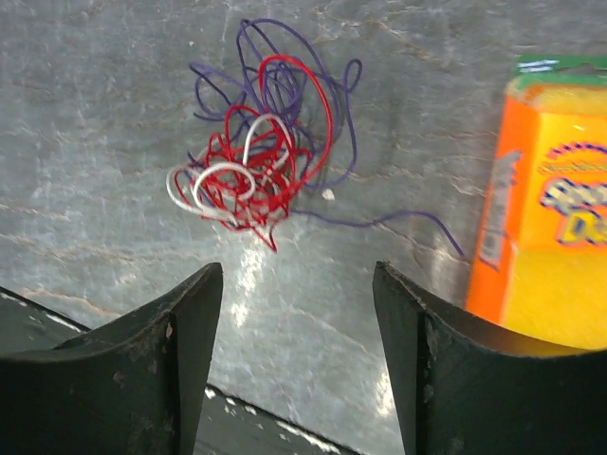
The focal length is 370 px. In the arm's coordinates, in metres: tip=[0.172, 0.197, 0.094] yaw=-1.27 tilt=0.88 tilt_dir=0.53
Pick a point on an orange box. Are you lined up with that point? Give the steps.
Orange box: pixel (538, 283)
Going straight down, the gripper lands at: (332, 253)
Error right in the image ≈ 0.092 m
Error up in the image ≈ -0.003 m
Image right, in the arm's axes = (cos(yaw), sin(yaw)) = (cos(-1.27), sin(-1.27)) = (0.296, -0.955)
Image up, in the arm's axes = (-sin(yaw), cos(yaw)) = (0.955, 0.296)
Move = error right × image right + error up × image up = 0.092 × (0.296, -0.955) + (-0.003) × (0.955, 0.296) = (0.024, -0.089) m
New position = tip + move = (0.172, 0.197) + (0.024, -0.089) = (0.196, 0.108) m
Distance to move = √(0.024² + (-0.089)²) = 0.092 m
Lined up (within 0.02 m)? 0.092 ≥ 0.02, so no
